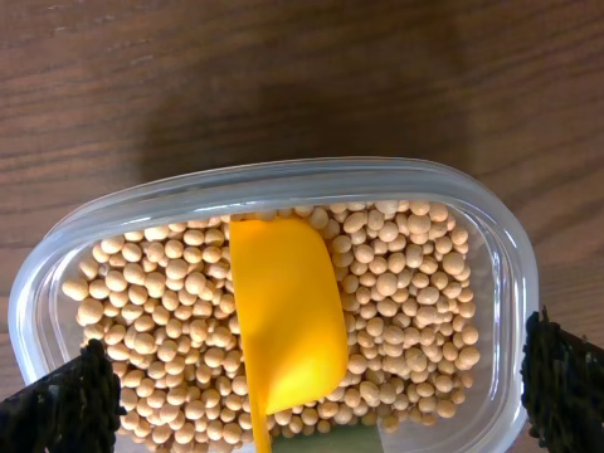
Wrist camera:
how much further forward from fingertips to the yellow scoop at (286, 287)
Around 3.5 cm forward.
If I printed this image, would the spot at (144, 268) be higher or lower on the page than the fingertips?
In the image, the spot at (144, 268) appears higher than the fingertips.
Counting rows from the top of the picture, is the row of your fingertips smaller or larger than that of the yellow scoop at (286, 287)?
The row number is larger for the fingertips.
